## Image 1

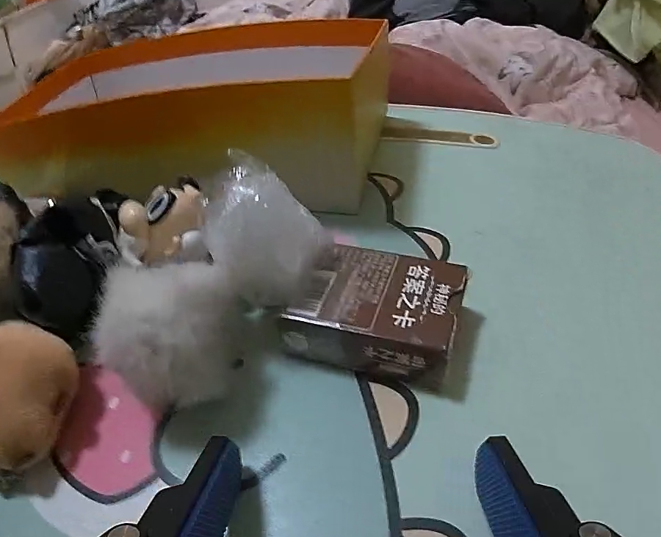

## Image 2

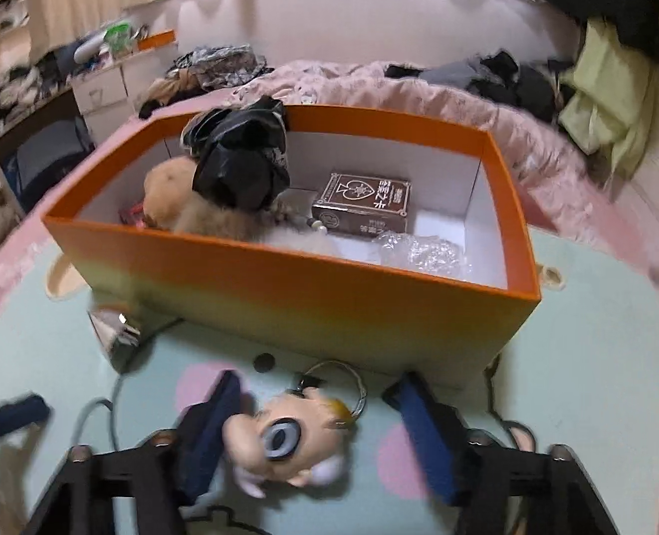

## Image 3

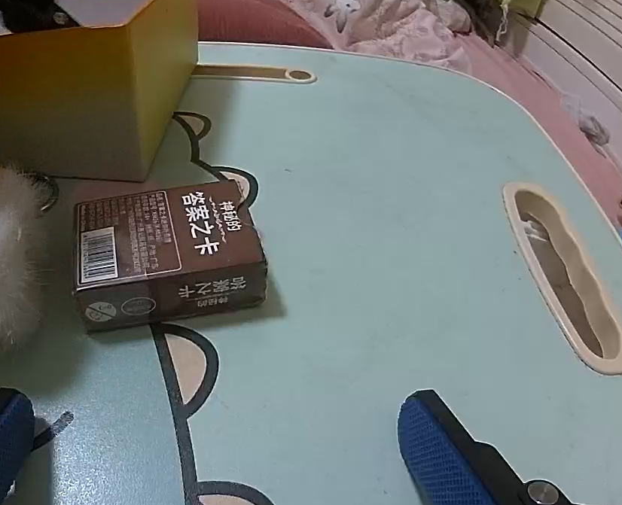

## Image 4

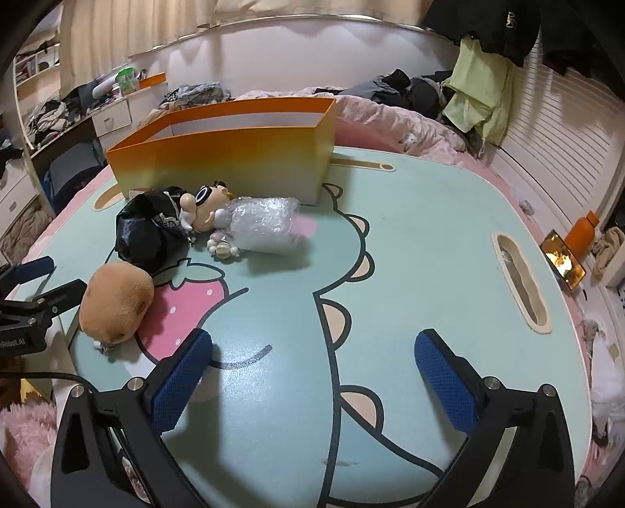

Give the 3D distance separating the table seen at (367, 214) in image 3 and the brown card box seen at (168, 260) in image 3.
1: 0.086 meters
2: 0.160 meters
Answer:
1
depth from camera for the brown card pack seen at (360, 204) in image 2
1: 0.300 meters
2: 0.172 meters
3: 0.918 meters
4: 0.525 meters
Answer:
2
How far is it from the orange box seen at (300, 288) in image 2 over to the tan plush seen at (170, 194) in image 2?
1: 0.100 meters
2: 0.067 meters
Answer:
1
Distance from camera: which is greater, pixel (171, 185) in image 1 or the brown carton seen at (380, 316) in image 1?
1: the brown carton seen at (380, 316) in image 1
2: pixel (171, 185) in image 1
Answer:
2
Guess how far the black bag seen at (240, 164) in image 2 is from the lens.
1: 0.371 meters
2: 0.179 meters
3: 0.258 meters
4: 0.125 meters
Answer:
4
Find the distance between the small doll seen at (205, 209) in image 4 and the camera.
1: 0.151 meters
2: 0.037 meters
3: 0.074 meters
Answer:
1
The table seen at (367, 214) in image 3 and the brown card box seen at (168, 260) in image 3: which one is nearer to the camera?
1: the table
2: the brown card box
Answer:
2
